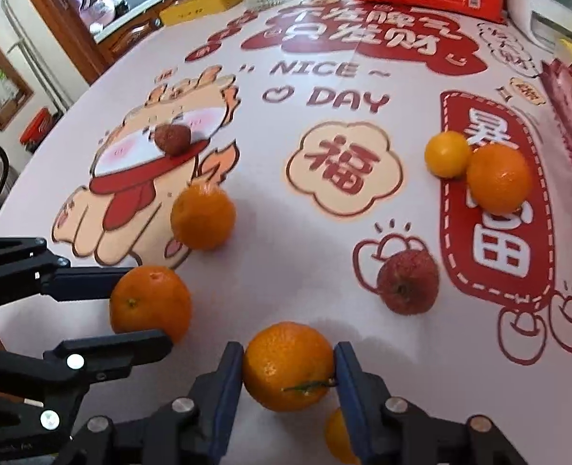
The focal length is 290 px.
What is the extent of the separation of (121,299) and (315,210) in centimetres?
12.3

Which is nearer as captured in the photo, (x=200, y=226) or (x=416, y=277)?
(x=416, y=277)

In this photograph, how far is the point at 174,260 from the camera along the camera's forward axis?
185mm

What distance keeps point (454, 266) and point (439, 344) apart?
0.046 metres

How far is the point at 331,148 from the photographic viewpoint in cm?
20.7

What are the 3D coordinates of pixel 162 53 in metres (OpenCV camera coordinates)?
(-0.220, -0.334, 0.424)

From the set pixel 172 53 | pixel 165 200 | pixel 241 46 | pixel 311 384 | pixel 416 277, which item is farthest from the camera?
pixel 172 53

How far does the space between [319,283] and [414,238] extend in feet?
0.204

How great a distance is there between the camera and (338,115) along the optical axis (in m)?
0.226

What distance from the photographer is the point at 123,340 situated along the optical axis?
0.101 metres

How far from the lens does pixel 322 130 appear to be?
219 mm

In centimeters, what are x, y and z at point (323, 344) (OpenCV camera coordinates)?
(1.5, 4.3, 10.6)

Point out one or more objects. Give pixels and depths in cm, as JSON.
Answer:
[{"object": "red apple", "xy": [406, 281], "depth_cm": 12.2}, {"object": "stemmed mandarin", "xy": [288, 365], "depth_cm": 9.8}, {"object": "small orange fruit", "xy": [337, 436], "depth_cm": 9.9}]

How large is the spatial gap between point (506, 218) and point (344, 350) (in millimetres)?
145

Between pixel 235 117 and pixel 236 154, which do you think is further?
pixel 235 117

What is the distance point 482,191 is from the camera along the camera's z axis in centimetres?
14.2

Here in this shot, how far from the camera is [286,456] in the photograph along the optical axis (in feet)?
0.371

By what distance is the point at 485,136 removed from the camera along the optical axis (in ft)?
0.629
